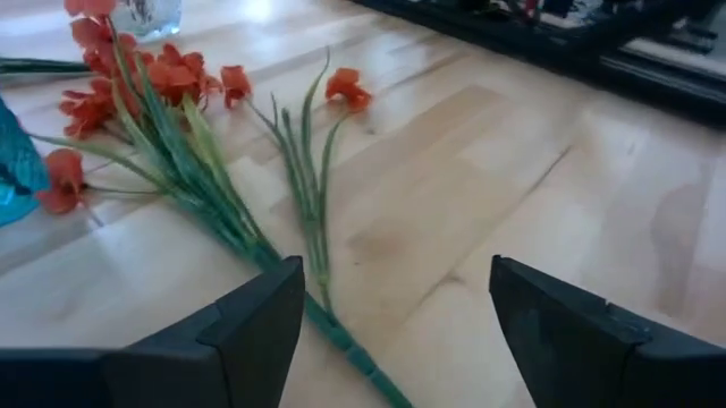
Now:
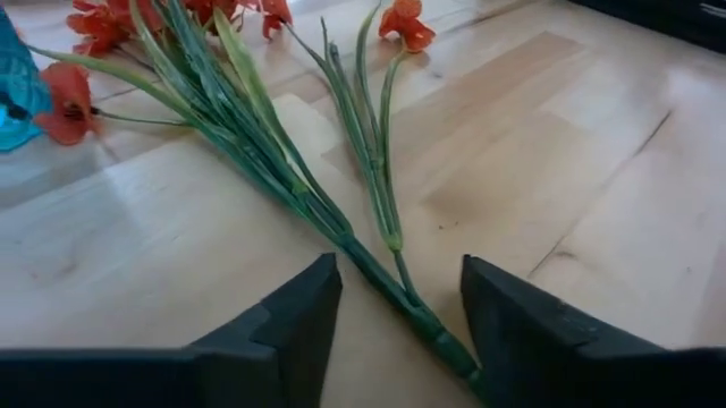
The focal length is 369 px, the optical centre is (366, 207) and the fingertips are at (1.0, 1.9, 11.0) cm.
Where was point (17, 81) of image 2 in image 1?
[23, 166]
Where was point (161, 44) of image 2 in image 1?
[140, 125]
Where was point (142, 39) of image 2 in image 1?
[123, 121]
